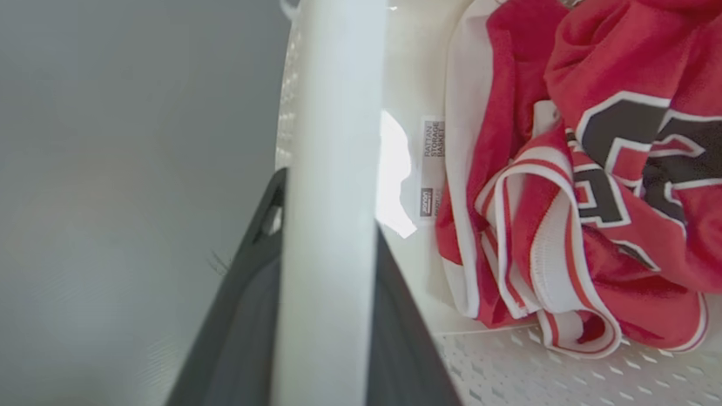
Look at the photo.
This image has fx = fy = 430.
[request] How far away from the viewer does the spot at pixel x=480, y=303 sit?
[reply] 20.6 centimeters
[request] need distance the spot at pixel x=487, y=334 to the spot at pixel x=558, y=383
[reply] 3.6 centimeters
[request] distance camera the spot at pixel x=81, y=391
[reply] 20.5 centimeters
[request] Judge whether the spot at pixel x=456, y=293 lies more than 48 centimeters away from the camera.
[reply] no
